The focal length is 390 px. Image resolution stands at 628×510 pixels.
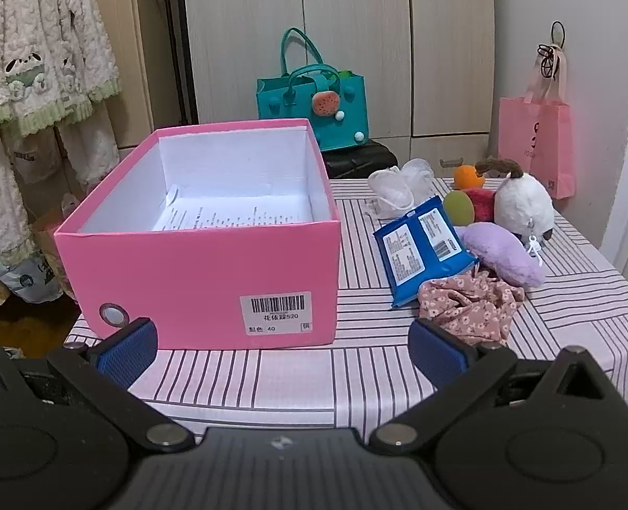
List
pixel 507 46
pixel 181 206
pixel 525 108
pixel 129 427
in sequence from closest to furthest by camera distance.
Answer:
pixel 129 427, pixel 181 206, pixel 525 108, pixel 507 46

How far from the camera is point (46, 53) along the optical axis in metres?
0.70

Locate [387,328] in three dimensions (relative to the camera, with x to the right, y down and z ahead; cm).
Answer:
(6.2, 6.2, 32.0)

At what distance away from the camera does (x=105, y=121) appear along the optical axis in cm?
108.8

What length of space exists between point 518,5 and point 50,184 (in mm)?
1769

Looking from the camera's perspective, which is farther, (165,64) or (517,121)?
(165,64)

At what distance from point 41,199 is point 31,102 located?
61.7 centimetres

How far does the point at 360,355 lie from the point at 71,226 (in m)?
0.25

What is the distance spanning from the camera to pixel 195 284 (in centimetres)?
26.1

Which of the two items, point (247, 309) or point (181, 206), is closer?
point (247, 309)

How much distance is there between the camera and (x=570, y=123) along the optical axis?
33.64 inches

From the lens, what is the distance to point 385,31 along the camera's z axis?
1.07m

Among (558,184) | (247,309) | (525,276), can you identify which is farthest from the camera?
(558,184)

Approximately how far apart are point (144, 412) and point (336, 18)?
1216 mm

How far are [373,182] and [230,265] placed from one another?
270 millimetres

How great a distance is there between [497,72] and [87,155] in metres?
1.47

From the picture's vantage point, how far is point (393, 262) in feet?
1.23

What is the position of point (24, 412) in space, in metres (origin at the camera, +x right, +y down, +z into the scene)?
(-0.051, 0.030, 0.051)

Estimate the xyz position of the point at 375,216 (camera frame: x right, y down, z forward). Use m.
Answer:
(0.078, -0.047, 0.486)

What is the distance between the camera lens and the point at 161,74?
1.18 metres

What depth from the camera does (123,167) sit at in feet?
1.20

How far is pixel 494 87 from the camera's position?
4.122 feet

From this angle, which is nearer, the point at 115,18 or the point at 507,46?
the point at 115,18
